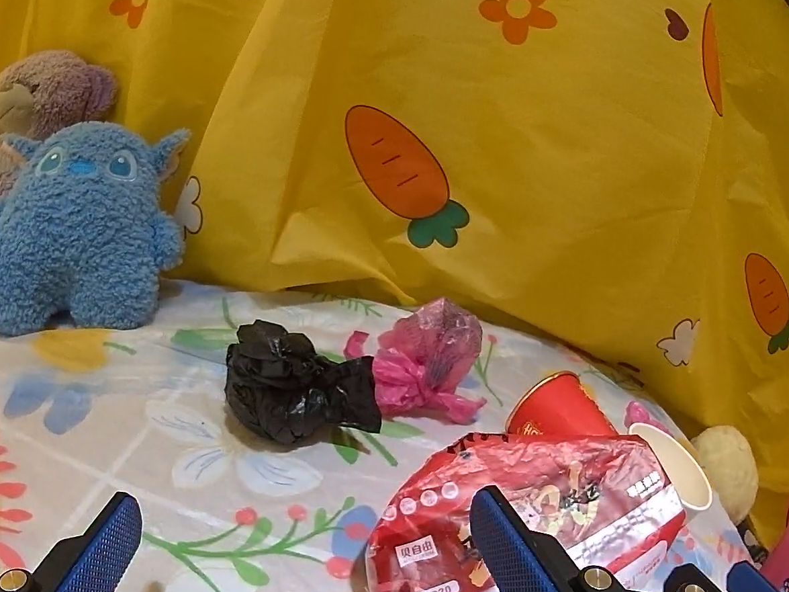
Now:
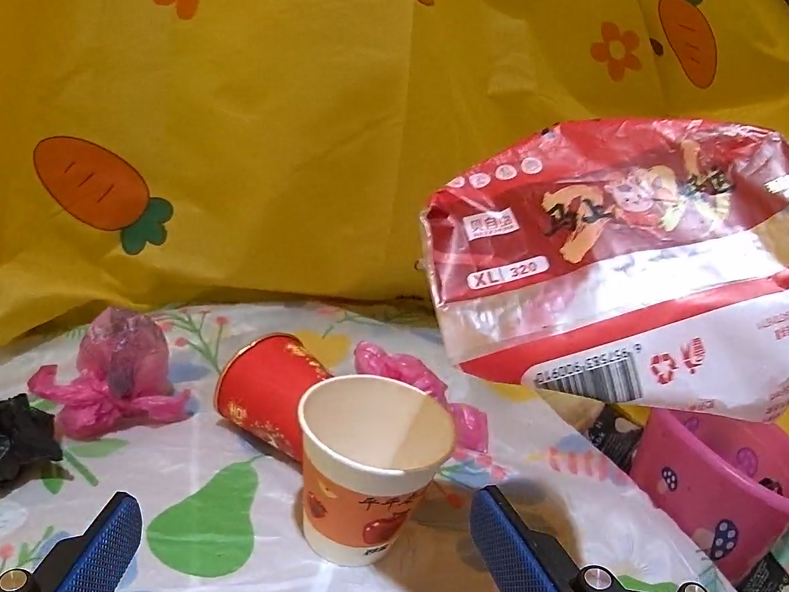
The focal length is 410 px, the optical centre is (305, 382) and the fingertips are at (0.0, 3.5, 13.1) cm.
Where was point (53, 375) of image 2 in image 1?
[361, 344]
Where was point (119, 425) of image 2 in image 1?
[412, 412]
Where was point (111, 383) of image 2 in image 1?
[429, 371]
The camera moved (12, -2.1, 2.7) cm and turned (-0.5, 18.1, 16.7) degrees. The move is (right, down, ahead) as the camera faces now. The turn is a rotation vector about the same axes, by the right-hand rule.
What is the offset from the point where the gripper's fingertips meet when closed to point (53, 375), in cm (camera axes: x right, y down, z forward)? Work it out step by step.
Match in image 1: (361, 344)
Lens distortion: too large to triangulate
Depth by eye ~ 25.1 cm
Right of the camera ~ -17.8 cm
Down from the camera ~ -0.5 cm
Offset = (right, down, depth) - fingertips = (-17.8, -0.5, 25.1) - (0.0, 3.5, 13.1) = (-17.8, -4.0, 12.0) cm
Between the fingers? no
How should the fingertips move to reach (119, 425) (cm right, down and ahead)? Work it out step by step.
Match in image 1: (412, 412)
Lens distortion: too large to triangulate
Depth by eye ~ 27.7 cm
Right of the camera ~ -13.6 cm
Down from the camera ~ 3.1 cm
Offset = (right, down, depth) - fingertips = (-13.6, 3.1, 27.7) - (0.0, 3.5, 13.1) = (-13.6, -0.4, 14.6) cm
Between the fingers? no
